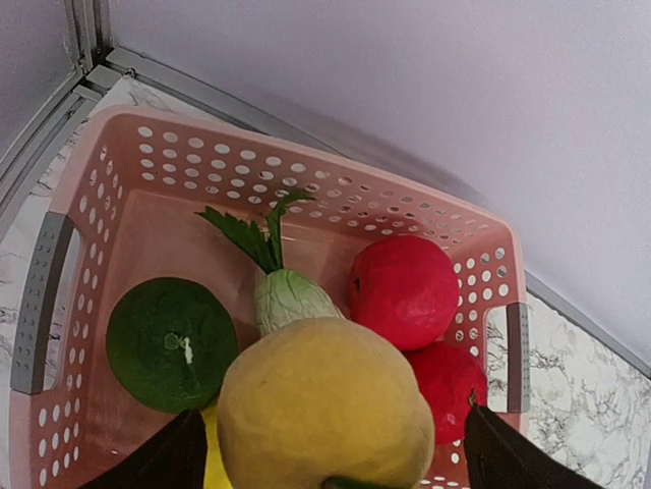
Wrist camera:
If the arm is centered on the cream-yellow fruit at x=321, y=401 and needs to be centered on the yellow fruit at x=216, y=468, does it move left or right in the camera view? left
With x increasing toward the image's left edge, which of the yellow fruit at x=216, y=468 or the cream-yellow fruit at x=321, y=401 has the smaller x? the cream-yellow fruit
